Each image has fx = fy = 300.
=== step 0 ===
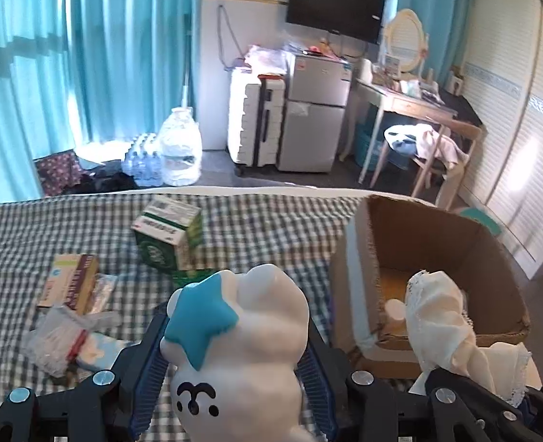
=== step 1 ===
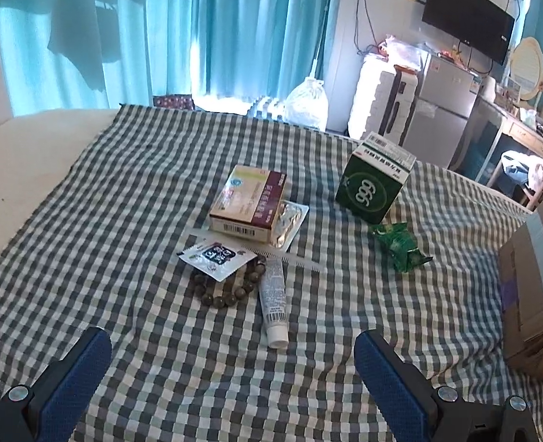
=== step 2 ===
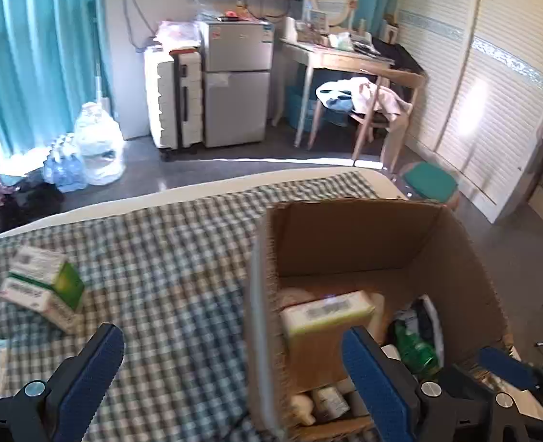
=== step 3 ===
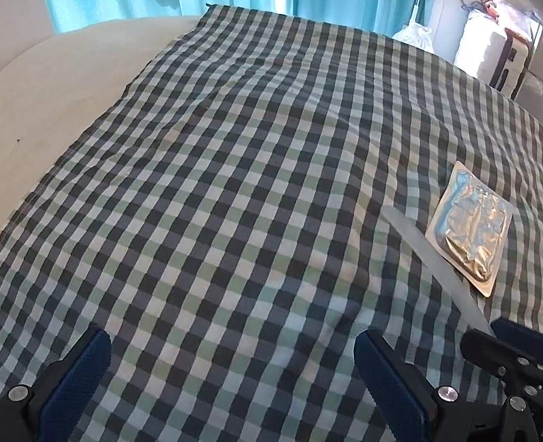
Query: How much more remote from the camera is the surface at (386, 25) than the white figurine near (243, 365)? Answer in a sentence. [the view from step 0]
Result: Measured from the camera, the surface at (386, 25) sits behind the white figurine near (243, 365) by 5.4 feet.
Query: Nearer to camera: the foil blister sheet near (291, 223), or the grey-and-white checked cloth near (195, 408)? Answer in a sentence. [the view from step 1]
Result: Between the grey-and-white checked cloth near (195, 408) and the foil blister sheet near (291, 223), the nearer to the camera turns out to be the grey-and-white checked cloth.
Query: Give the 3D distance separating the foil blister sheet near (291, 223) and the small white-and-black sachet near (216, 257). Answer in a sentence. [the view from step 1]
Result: From the foil blister sheet near (291, 223) to the small white-and-black sachet near (216, 257) it is 0.4 feet.
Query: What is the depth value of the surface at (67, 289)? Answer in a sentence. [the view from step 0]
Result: Looking through the camera, the surface at (67, 289) is about 1.1 feet away.
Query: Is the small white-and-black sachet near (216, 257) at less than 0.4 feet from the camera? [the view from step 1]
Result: no
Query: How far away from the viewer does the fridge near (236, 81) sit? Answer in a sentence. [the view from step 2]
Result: The fridge near (236, 81) lies at roughly 5.2 feet from the camera.
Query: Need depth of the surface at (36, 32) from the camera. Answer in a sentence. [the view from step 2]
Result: In camera coordinates, the surface at (36, 32) has a depth of 3.6 feet.
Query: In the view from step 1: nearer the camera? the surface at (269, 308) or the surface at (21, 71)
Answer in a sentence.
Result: Out of the surface at (269, 308) and the surface at (21, 71), closest to the camera is the surface at (269, 308).
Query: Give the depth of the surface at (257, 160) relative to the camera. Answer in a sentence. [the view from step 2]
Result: Looking through the camera, the surface at (257, 160) is about 5.9 feet away.
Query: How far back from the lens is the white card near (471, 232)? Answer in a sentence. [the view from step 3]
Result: The camera sees the white card near (471, 232) at a depth of 0.6 feet.
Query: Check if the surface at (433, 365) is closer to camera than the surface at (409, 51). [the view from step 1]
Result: yes
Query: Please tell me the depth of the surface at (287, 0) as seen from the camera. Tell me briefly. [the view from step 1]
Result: The surface at (287, 0) sits 5.2 feet from the camera.
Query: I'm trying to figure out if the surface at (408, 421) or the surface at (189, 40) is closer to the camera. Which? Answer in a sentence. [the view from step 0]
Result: Out of the surface at (408, 421) and the surface at (189, 40), closest to the camera is the surface at (408, 421).
